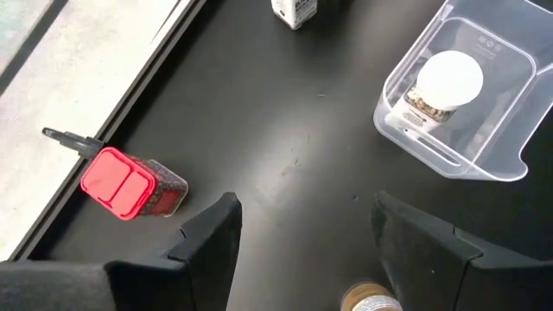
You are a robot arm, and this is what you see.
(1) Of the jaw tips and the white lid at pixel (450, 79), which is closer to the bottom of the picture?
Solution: the jaw tips
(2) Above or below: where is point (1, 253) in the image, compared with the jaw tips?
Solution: below
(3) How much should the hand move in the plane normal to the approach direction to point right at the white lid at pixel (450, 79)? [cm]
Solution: 12.5 cm right and 4.0 cm up
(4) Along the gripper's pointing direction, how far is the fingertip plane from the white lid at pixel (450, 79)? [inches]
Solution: around 5.2 in
